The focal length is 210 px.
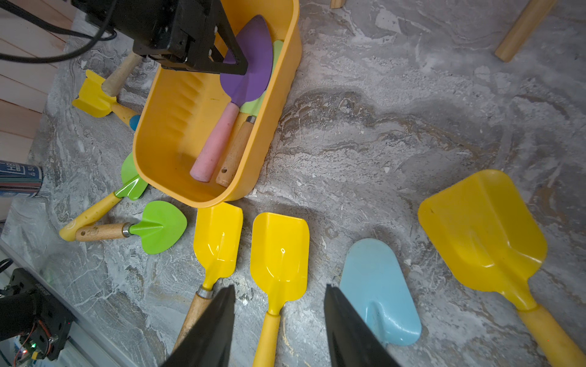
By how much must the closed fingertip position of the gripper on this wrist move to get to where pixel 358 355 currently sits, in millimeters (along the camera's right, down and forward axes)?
(22, -4, -37)

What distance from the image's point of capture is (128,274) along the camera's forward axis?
318mm

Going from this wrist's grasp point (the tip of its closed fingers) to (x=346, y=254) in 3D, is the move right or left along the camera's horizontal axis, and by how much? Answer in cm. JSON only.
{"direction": "right", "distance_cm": 6.4}

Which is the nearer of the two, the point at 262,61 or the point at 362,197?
the point at 362,197

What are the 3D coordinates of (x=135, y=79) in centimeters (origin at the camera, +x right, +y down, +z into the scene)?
(-26.9, -17.4, 37.8)

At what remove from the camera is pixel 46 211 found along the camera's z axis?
1.365ft

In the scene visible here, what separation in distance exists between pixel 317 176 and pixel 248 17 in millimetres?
223

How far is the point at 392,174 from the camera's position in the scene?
215 mm

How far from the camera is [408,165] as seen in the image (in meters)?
0.212

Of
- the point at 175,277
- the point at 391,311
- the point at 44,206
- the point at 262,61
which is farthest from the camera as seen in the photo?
the point at 44,206

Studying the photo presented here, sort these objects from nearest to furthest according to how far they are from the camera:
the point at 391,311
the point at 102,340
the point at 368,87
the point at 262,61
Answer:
1. the point at 391,311
2. the point at 368,87
3. the point at 262,61
4. the point at 102,340

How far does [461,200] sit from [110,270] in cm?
47.9

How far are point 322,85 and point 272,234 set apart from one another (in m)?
0.180

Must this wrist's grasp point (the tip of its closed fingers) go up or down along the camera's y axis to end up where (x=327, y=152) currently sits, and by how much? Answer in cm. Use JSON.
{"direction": "up", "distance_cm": 8.2}

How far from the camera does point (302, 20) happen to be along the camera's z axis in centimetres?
27.7

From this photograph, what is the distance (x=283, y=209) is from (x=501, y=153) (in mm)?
217

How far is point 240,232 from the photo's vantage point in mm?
241

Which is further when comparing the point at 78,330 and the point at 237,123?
the point at 78,330

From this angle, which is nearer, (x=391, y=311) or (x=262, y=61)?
(x=391, y=311)

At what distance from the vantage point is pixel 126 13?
16.4 centimetres

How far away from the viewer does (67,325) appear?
0.340 meters

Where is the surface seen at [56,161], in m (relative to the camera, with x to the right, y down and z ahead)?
(-0.469, -0.038, 0.428)

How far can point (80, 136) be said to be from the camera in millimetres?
412

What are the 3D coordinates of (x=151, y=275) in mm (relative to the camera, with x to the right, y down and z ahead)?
(-191, 131, 303)

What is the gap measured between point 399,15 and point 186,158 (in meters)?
0.318

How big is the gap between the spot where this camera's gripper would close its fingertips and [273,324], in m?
0.156

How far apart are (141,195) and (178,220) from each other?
10.0cm
